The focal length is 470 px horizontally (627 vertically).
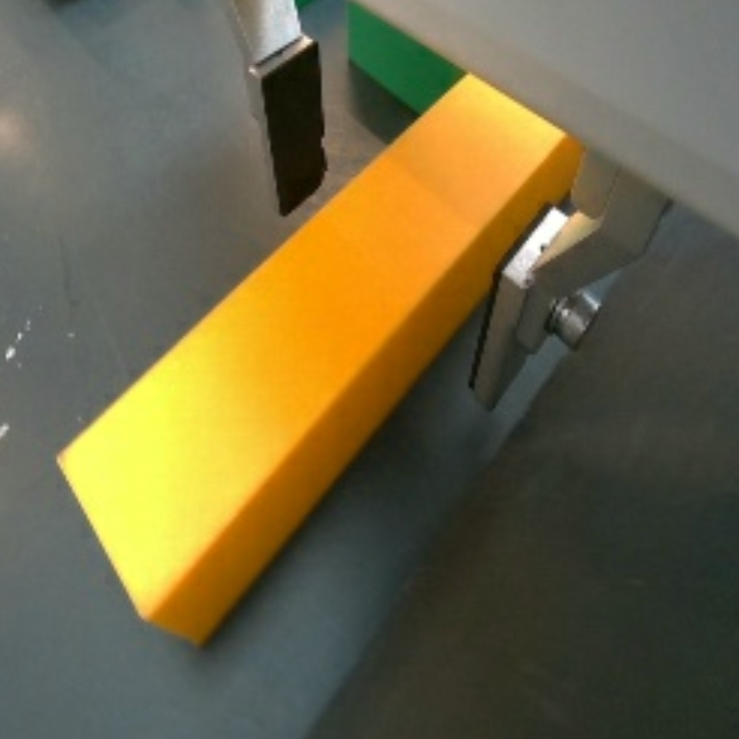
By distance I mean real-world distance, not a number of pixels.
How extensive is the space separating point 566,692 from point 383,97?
19.1 centimetres

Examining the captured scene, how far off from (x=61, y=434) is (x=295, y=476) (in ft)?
0.28

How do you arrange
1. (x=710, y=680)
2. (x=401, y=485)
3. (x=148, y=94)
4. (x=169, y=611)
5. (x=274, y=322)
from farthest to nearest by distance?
(x=148, y=94)
(x=401, y=485)
(x=274, y=322)
(x=169, y=611)
(x=710, y=680)

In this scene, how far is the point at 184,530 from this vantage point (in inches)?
3.92

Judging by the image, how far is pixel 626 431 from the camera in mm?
113

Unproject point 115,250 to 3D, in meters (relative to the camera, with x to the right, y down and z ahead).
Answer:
(-0.097, -0.034, 0.176)

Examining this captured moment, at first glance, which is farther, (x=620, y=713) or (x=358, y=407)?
(x=358, y=407)

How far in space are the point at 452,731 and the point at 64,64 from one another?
10.40 inches

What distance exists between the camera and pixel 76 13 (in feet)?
0.78

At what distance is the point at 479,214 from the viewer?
13.6cm

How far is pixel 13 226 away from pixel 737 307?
0.798ft

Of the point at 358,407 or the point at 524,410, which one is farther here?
the point at 524,410

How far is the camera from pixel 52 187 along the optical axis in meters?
0.19

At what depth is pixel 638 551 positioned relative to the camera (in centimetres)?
9.1

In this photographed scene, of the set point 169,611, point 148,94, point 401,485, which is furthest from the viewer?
point 148,94

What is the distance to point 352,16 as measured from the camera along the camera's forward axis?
0.683 ft

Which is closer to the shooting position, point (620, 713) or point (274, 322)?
point (620, 713)

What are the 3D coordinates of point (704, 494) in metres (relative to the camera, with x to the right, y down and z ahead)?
(0.065, 0.018, 0.091)

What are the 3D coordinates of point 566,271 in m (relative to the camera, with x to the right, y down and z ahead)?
(0.039, -0.014, 0.093)

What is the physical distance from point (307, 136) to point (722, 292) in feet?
0.41

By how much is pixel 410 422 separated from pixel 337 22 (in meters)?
0.17

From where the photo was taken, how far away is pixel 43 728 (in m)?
0.12

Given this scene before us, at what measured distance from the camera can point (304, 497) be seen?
0.13 meters
